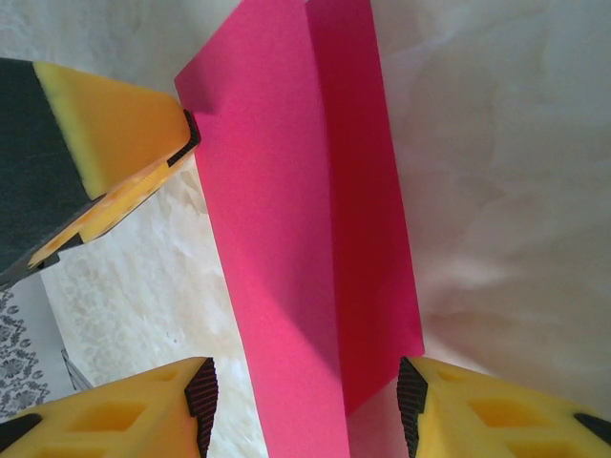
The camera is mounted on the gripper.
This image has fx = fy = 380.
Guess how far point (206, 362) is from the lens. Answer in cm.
About 9 centimetres from the camera.

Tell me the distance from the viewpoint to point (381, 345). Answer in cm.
Point (381, 345) sits about 10 centimetres away.

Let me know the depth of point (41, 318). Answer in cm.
Point (41, 318) sits about 59 centimetres away.

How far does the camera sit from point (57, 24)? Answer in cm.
Approximately 22 centimetres.

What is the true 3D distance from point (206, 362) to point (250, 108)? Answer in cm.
~7 centimetres

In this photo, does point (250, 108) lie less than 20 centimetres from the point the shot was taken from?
Yes

